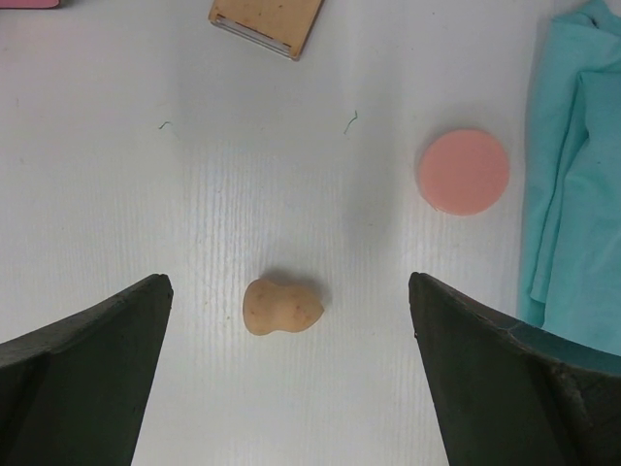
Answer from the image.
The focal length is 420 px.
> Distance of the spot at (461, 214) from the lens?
278 millimeters.
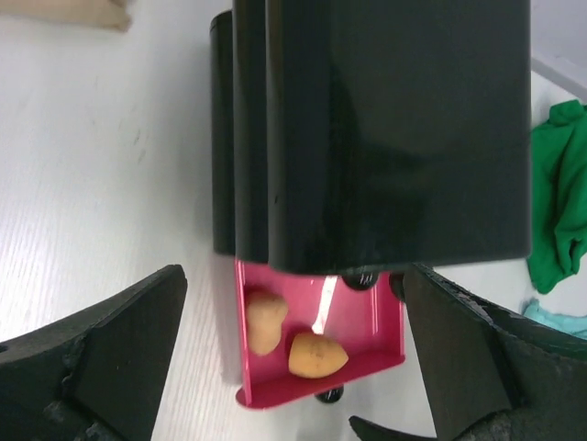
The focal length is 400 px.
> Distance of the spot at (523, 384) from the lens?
71 millimeters.
